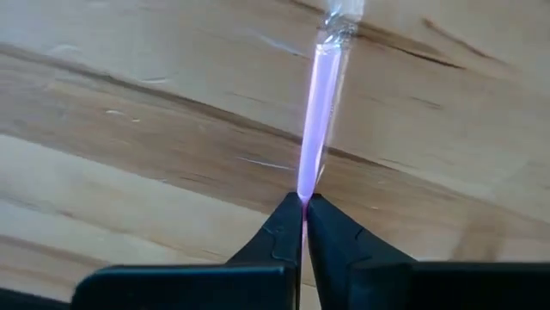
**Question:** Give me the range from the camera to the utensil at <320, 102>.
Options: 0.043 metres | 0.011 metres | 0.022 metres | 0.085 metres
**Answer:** 0.085 metres

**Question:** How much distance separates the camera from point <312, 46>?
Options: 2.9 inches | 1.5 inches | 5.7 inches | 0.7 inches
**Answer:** 2.9 inches

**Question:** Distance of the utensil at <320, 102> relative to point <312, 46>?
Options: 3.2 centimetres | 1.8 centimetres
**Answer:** 1.8 centimetres

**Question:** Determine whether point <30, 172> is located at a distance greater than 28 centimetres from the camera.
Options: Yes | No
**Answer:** No

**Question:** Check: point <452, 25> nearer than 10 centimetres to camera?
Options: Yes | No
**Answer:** Yes

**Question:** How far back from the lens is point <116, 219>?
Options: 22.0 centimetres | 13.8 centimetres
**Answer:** 13.8 centimetres

